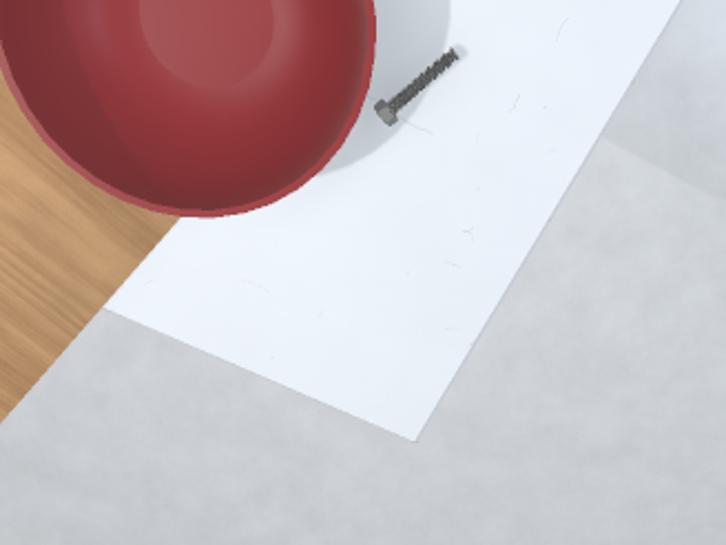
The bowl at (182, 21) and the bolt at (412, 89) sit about 3.6 in from each other.
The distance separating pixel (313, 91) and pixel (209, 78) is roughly 1.7 in.
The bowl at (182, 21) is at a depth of 14.0 in.
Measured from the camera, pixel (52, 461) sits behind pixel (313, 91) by 38.4 in.
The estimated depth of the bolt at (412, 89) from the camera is 14.1 in.
